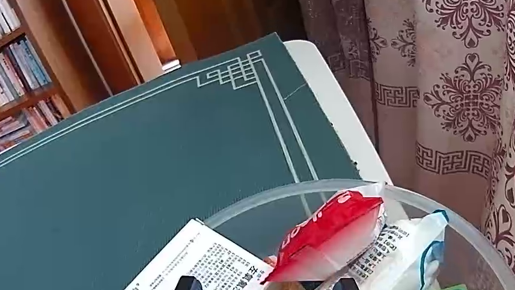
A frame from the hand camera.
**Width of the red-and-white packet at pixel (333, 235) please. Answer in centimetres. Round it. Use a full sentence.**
A grasp on the red-and-white packet at pixel (333, 235) requires a jaw opening of about 3cm.

